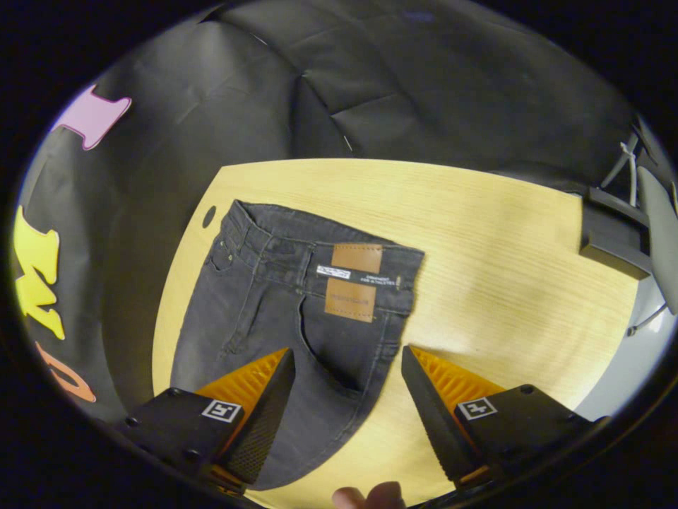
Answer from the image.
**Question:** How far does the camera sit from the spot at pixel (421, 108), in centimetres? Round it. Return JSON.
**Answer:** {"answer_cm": 52}

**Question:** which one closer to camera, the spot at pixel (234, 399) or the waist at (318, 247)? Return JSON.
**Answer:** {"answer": "spot at pixel (234, 399)"}

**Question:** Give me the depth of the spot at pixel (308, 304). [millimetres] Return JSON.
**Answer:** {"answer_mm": 187}

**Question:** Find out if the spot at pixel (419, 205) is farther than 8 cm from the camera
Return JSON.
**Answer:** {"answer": true}

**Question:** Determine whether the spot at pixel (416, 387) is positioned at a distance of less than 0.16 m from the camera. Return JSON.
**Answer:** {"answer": true}

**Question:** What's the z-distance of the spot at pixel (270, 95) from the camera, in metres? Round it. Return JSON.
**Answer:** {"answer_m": 0.44}

